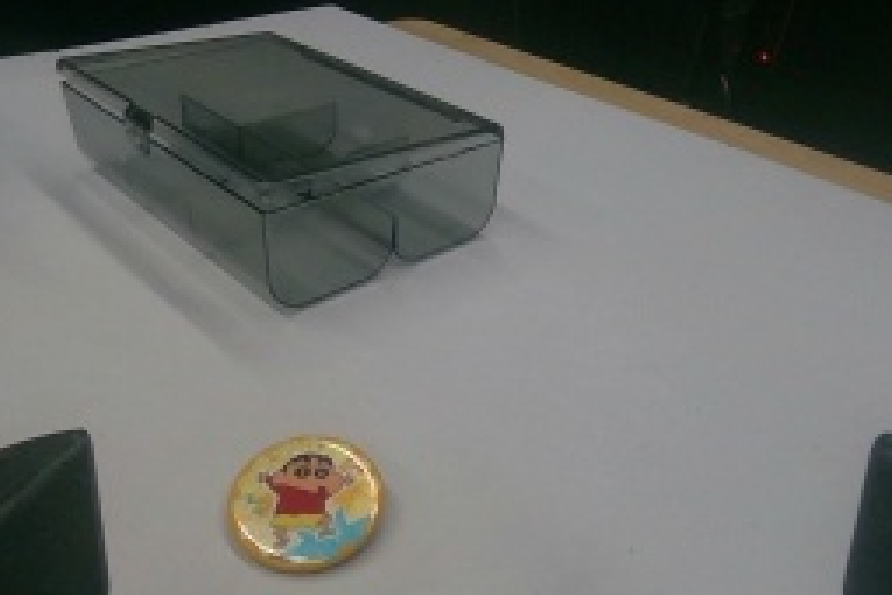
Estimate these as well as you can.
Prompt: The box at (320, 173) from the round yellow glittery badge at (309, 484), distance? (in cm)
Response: ~12 centimetres

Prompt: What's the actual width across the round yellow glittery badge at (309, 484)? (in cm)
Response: About 4 centimetres, judging by the image.

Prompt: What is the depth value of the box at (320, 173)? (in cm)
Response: Somewhere near 27 centimetres.

